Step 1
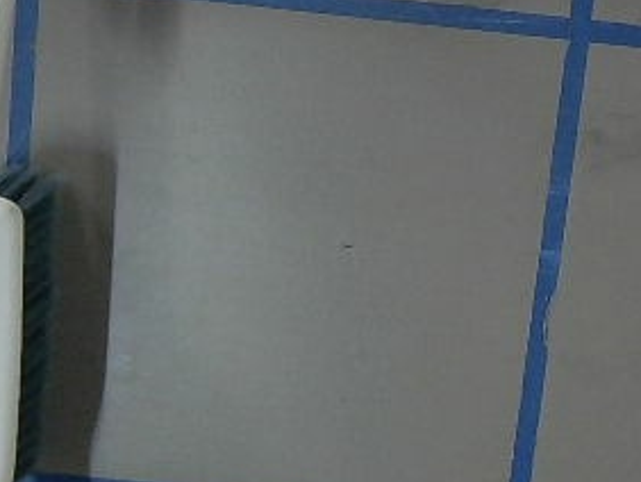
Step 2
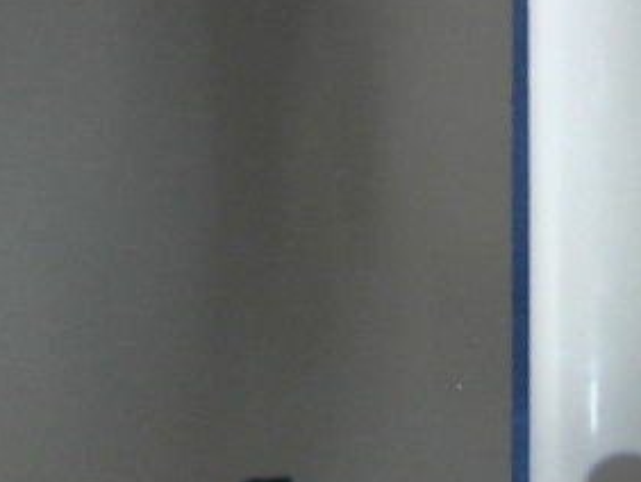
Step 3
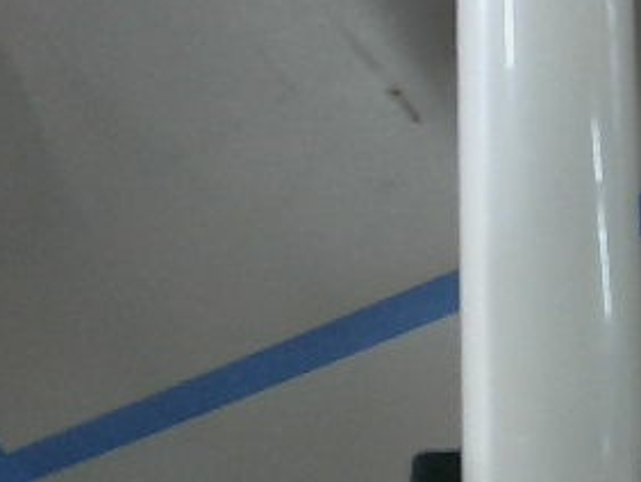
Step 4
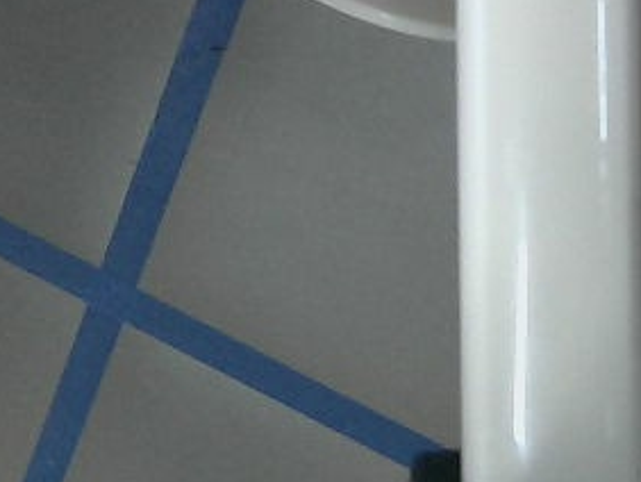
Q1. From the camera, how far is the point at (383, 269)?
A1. 23.8 centimetres

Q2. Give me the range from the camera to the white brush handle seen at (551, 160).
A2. 13.2 centimetres

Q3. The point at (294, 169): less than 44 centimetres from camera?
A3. Yes

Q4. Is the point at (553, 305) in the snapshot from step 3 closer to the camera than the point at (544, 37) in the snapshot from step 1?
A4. Yes

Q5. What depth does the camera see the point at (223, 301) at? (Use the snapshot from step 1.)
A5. 50.1 centimetres

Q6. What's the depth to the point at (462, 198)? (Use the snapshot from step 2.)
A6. 20.9 centimetres

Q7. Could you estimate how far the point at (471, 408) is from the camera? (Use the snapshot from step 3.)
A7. 14.2 centimetres

